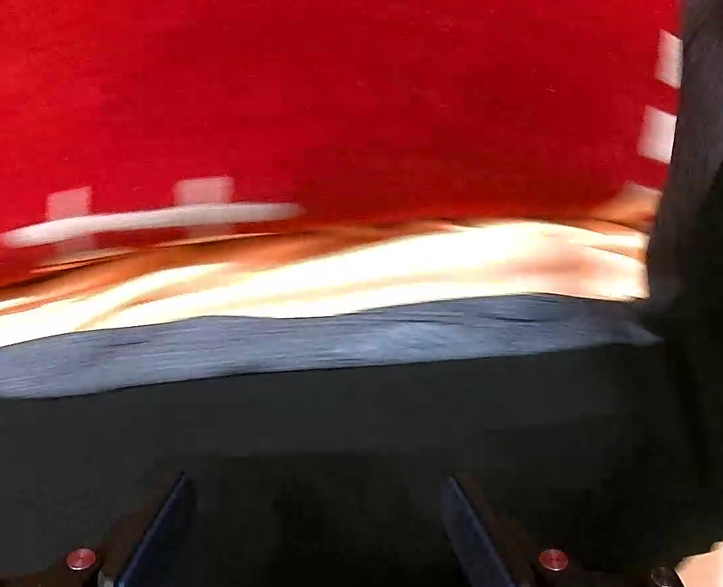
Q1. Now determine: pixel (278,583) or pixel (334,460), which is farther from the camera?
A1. pixel (334,460)

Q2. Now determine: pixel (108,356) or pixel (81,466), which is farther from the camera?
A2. pixel (108,356)

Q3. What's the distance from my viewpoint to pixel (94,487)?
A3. 0.149 m

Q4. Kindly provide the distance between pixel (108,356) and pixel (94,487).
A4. 0.071 m

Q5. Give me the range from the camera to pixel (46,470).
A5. 0.150 m

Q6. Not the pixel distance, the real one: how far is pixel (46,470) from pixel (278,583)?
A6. 0.136 m

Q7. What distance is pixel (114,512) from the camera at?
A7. 0.142 m

